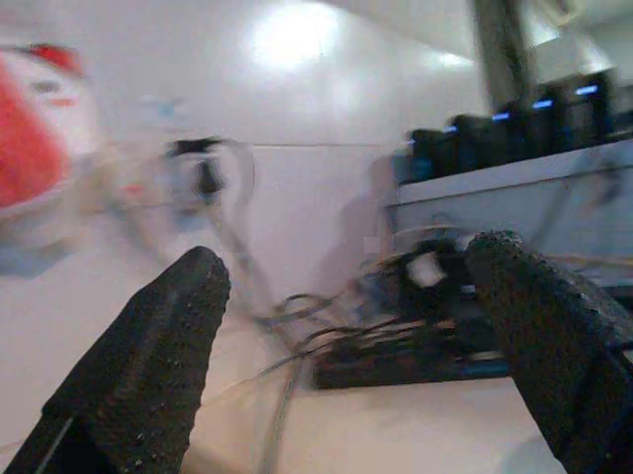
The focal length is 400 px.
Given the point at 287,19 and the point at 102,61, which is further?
the point at 287,19

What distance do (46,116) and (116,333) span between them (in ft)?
1.213

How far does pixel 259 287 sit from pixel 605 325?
514 mm

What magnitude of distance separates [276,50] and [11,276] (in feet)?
1.636

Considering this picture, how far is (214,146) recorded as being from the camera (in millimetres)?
534

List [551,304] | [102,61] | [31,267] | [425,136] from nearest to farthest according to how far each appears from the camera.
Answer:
[551,304] < [31,267] < [102,61] < [425,136]

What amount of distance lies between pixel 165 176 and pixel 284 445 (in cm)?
32.1

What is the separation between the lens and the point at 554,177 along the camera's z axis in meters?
0.579

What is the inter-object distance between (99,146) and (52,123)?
2.27 inches

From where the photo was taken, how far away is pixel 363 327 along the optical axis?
2.121ft

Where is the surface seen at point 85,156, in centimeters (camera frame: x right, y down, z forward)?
(-23.0, -7.8, 39.4)

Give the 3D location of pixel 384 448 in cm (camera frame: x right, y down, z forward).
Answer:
(5.7, 18.5, 34.3)

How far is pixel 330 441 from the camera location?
368 mm

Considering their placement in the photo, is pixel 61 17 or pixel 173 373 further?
pixel 61 17

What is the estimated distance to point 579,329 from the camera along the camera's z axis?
6.4 centimetres

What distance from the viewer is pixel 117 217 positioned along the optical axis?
1.404 feet

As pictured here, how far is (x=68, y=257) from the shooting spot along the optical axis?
1.281 ft

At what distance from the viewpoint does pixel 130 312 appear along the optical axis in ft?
0.238

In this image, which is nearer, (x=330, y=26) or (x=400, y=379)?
(x=400, y=379)

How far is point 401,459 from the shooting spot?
324mm

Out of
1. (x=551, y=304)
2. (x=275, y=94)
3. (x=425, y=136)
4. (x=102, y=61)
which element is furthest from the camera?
(x=425, y=136)

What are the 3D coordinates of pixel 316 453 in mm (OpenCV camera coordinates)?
(-2, 196, 356)

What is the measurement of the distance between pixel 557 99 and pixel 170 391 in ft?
2.364
